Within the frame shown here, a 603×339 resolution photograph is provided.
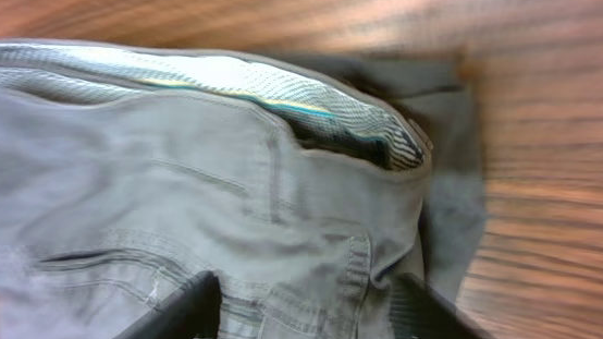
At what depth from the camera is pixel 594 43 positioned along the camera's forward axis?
0.382 feet

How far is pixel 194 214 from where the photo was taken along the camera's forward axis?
19.0 cm

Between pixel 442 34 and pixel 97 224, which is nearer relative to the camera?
pixel 442 34

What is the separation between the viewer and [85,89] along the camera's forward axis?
0.180 meters

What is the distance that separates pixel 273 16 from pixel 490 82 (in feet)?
0.301

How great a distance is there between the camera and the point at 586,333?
14.9cm

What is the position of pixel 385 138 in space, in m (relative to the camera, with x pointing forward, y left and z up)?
(0.139, -0.033, 0.012)

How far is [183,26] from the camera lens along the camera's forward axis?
0.550ft

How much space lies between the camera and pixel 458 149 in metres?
0.139

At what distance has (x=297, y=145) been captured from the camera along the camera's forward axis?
15.2 cm

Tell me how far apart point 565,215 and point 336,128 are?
3.78 inches

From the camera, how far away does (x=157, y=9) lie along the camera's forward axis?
0.556 ft

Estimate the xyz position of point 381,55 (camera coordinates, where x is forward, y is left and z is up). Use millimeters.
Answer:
(141, -32, 46)

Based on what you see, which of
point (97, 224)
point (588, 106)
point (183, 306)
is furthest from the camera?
point (97, 224)

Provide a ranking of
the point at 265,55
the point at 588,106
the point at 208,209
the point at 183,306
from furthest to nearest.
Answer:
the point at 208,209 → the point at 265,55 → the point at 588,106 → the point at 183,306

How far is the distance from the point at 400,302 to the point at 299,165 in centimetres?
8.2

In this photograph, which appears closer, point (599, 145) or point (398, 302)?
point (398, 302)

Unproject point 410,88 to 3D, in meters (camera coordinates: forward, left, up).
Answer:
(0.141, -0.044, 0.033)

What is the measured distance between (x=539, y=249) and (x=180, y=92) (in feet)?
0.556

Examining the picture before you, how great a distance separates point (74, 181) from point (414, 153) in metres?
0.198

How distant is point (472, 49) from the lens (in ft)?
0.425

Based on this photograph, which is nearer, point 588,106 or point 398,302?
point 398,302

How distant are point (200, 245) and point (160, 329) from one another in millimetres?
136
